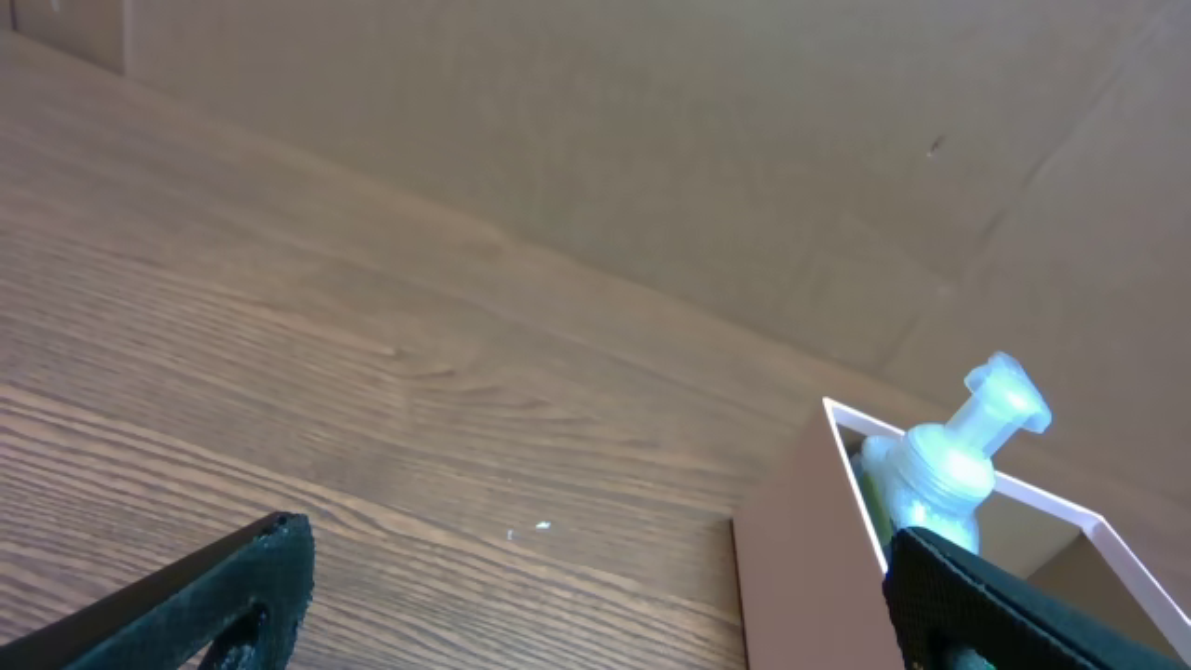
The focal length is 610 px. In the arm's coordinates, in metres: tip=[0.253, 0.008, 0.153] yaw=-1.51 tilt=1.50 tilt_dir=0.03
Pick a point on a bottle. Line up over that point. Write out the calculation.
Bottle: pixel (927, 475)
Where the gripper would land: below the picture
Offset right in the picture ≈ 0.185 m
Offset up in the picture ≈ 0.139 m
Picture right, in the arm's axes = (cos(yaw), sin(yaw)) = (cos(-1.51), sin(-1.51)) = (0.061, -0.998)
Picture up, in the arm's axes = (-sin(yaw), cos(yaw)) = (0.998, 0.061)
Move = offset right * picture right + offset up * picture up = 0.185 * (0.061, -0.998) + 0.139 * (0.998, 0.061) = (0.150, -0.176) m
Goal = tip + move = (0.253, 0.008) + (0.150, -0.176) = (0.403, -0.168) m
Length of the move = sqrt(0.150^2 + (-0.176)^2) = 0.231 m
Lined up to begin with (within 0.02 m)? 0.231 >= 0.02, so no
